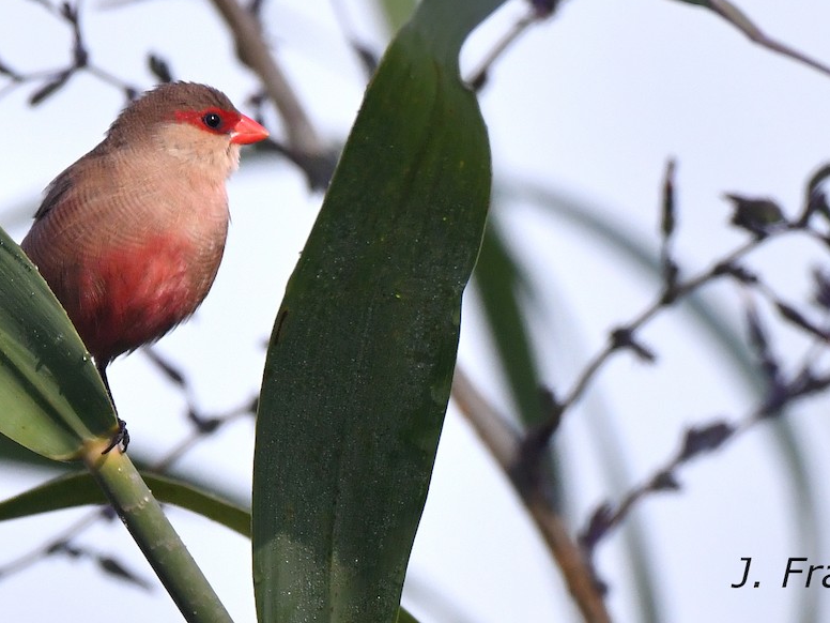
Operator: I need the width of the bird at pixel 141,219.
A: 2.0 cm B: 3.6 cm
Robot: B
